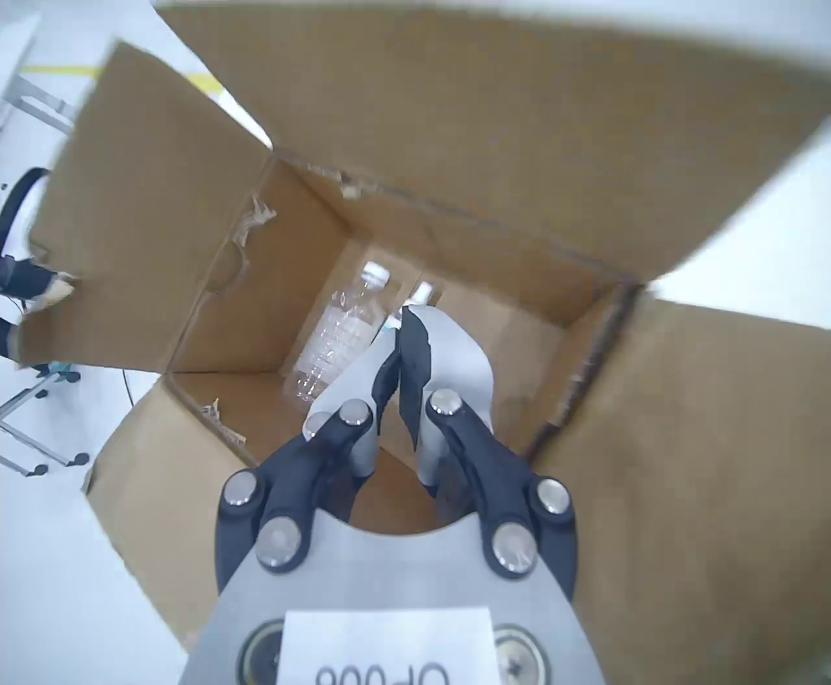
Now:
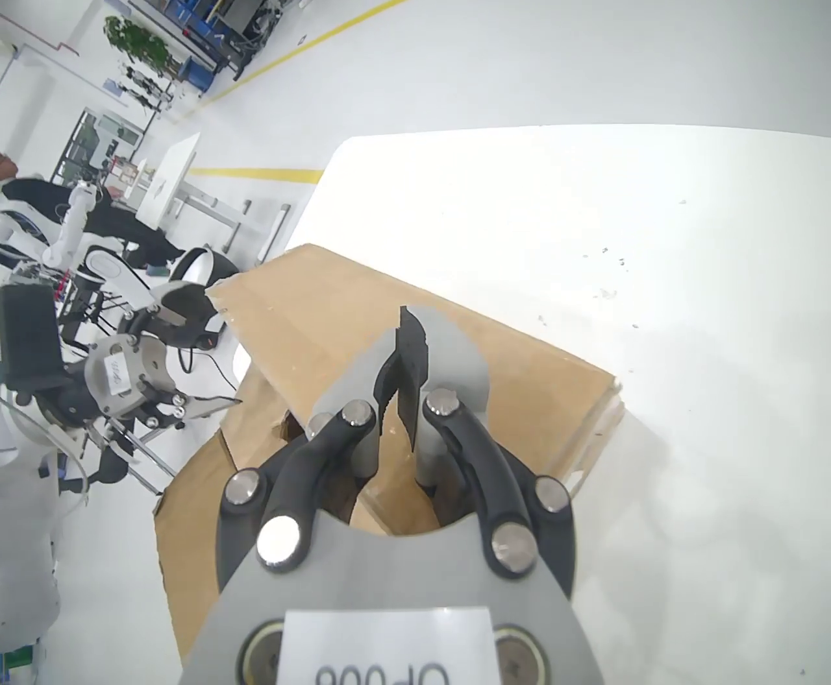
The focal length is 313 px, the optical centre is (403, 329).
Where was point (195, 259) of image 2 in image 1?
[31, 184]
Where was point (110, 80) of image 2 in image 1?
out of view
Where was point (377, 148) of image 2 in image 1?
hidden
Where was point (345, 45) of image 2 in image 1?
out of view
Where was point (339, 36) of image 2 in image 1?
out of view
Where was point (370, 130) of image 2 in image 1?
hidden
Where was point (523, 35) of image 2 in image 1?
out of view
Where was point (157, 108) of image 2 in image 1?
out of view
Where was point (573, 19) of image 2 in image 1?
out of view
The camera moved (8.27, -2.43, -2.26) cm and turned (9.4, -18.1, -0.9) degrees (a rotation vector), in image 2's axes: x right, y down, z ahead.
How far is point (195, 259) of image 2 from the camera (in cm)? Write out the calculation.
In image 1: (31, 184)
Lens distortion: too large to triangulate
Depth by eye ≈ 204.6 cm
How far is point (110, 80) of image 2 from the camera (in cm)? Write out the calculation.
In image 1: out of view, so can't triangulate
Depth by eye ≈ 476.6 cm
